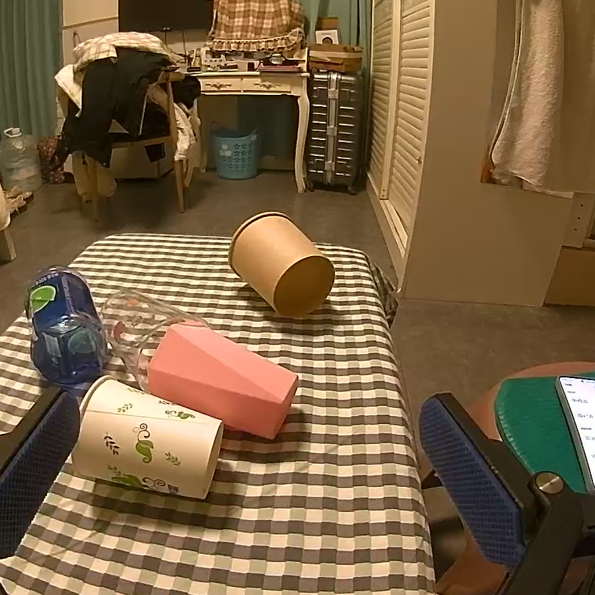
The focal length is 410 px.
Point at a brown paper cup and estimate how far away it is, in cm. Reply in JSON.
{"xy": [286, 266], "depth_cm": 38.4}
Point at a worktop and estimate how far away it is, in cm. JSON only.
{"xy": [251, 558], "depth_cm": 19.9}
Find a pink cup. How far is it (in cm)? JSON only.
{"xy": [223, 383], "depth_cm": 26.7}
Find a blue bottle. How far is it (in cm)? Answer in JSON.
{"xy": [60, 326], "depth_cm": 30.3}
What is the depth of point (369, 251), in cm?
173.7
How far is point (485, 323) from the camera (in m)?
1.24
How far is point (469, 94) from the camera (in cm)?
101.1
